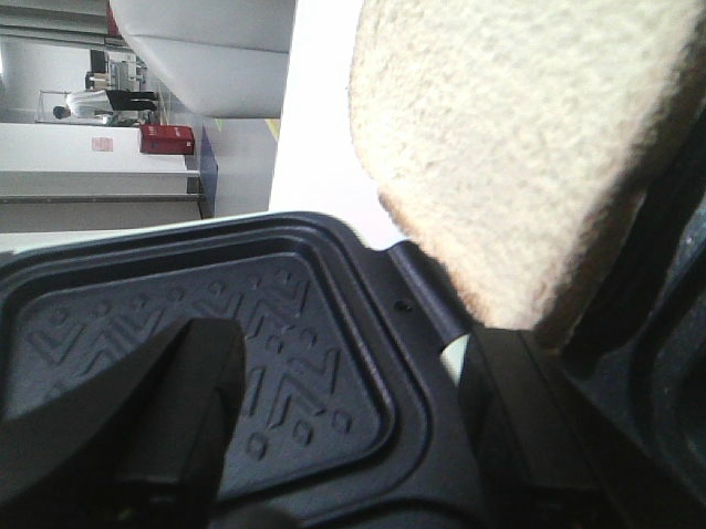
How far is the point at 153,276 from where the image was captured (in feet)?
0.652

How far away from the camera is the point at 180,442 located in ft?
0.263

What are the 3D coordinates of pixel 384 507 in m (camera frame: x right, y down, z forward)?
(0.008, 0.059, 0.135)

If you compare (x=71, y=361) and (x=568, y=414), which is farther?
(x=71, y=361)

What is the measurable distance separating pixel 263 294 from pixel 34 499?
13.1 cm

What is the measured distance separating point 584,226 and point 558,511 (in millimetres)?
69

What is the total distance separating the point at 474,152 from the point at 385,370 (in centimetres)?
7.0

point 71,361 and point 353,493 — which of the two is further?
point 71,361

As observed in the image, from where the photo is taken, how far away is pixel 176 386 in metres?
0.092

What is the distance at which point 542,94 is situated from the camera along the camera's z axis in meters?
0.130

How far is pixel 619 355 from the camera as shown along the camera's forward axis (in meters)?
0.135

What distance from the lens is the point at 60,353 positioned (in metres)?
0.171

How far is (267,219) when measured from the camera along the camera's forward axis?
0.217m

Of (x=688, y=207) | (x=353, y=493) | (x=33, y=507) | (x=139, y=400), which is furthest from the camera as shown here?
(x=353, y=493)

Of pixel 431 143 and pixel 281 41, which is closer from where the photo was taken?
pixel 431 143

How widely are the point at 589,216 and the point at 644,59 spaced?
0.111 ft

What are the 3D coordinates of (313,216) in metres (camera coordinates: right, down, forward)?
(-0.016, -0.020, 0.219)

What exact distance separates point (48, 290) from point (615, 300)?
0.178 metres

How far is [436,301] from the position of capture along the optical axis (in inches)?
6.90

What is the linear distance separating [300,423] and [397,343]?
39 mm

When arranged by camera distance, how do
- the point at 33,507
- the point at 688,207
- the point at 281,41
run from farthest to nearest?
1. the point at 281,41
2. the point at 688,207
3. the point at 33,507

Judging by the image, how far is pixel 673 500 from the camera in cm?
7.0

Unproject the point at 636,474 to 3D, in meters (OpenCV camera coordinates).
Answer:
(0.038, 0.028, 0.074)
